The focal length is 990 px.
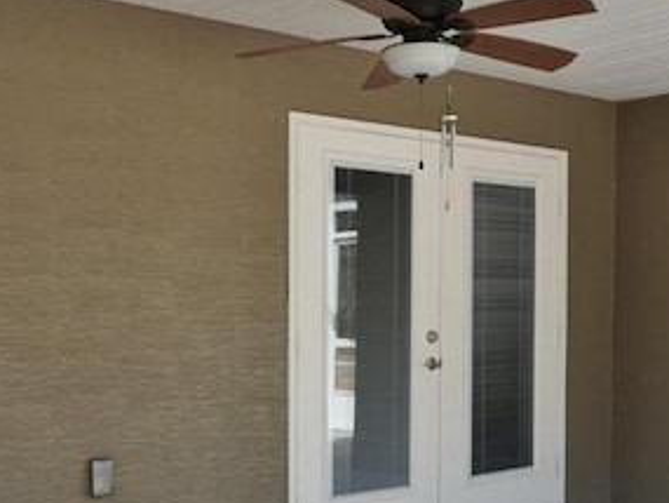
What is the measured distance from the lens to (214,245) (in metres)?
4.20

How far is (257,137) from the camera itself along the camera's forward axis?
435 centimetres

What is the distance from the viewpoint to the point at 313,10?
13.3 ft

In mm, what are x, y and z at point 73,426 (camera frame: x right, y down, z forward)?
(-1006, 676, 3771)

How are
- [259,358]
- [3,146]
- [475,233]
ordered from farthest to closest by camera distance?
[475,233] > [259,358] > [3,146]

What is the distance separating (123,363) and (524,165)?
8.33 feet

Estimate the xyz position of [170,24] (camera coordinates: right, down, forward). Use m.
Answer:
(-0.67, -0.91, 4.10)

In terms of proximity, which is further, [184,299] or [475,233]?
[475,233]

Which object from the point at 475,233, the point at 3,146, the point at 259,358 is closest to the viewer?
the point at 3,146

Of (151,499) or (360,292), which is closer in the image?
(151,499)

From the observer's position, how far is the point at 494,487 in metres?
5.19

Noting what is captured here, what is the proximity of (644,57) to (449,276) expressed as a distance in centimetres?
138

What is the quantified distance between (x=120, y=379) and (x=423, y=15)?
1803 millimetres

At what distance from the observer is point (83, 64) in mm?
3862

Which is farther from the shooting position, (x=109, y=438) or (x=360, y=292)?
(x=360, y=292)

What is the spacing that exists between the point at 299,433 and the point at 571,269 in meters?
2.11

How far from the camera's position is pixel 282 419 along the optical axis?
4355mm

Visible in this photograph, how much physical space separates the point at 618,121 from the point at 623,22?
1.83m

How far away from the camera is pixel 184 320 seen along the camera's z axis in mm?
4088

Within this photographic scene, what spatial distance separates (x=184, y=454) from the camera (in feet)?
13.3

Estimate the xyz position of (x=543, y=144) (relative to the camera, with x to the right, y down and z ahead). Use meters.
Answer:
(1.14, -0.58, 5.50)

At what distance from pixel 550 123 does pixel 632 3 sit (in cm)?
167

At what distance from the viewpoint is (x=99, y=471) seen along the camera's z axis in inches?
150
